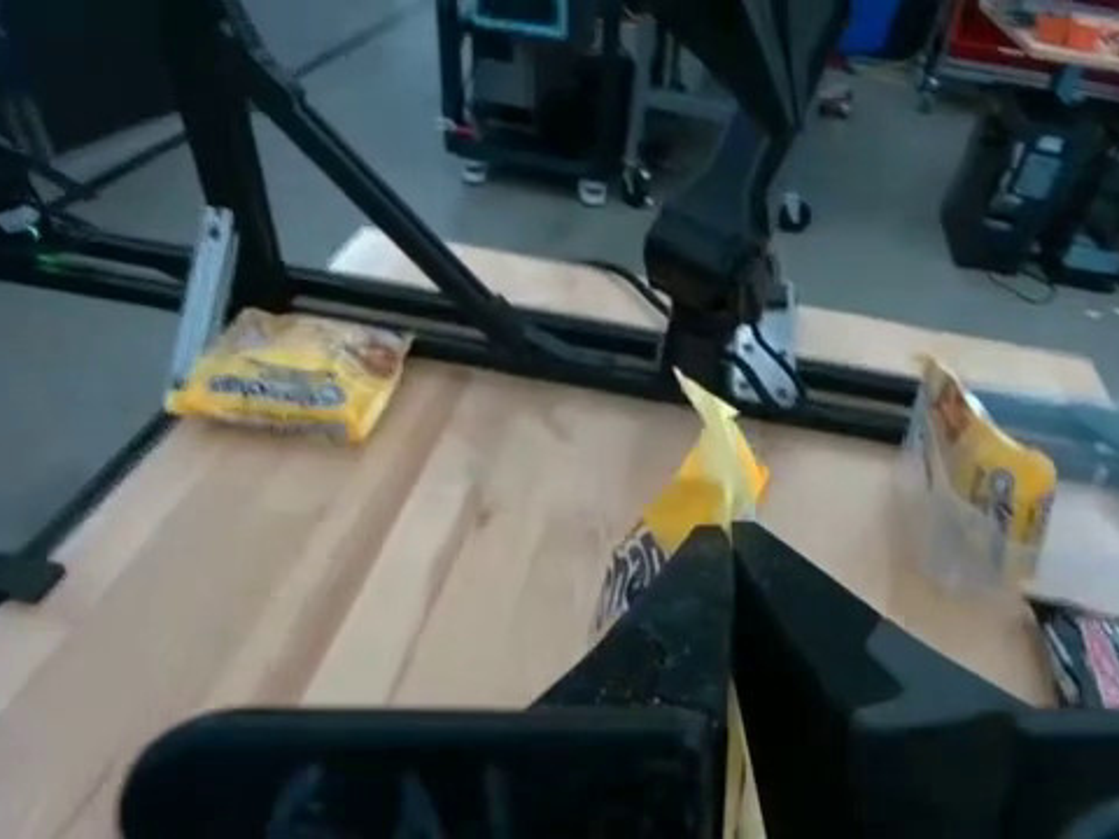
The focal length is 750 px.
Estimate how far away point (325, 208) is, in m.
2.430
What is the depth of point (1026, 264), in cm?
271.8
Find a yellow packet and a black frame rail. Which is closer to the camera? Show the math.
Yellow packet: pixel (299, 371), depth ≈ 54.1 cm
Black frame rail: pixel (553, 348), depth ≈ 60.9 cm
Compare the depths: 54.1 < 60.9
Answer: yellow packet
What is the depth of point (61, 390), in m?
1.707
